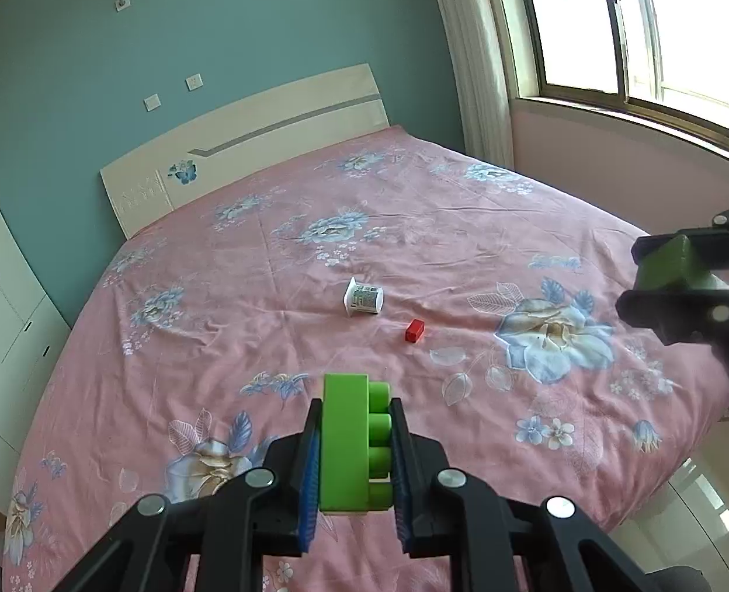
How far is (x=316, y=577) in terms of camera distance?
321mm

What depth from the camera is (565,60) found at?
1420 mm

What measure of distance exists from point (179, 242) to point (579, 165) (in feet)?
6.412

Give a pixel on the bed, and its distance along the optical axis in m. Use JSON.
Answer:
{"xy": [413, 215], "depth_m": 1.018}

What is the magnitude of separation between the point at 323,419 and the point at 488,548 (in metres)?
0.060

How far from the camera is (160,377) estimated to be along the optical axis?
699 millimetres

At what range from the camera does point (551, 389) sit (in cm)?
45.7

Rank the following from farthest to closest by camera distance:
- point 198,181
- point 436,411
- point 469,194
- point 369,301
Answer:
point 198,181 > point 469,194 > point 369,301 > point 436,411

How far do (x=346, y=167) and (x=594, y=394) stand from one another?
1.498 meters

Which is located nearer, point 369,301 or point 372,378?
point 372,378

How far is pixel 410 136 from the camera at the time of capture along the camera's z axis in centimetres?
187.3

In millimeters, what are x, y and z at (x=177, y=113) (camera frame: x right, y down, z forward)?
(-1100, -1114, 1728)

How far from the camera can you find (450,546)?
0.063 meters

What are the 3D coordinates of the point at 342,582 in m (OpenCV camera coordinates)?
(-0.025, 0.327, 0.313)

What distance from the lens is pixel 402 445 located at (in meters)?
0.090

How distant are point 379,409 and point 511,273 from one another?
65.9 cm

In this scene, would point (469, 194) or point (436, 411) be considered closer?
point (436, 411)

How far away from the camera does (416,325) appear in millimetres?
630
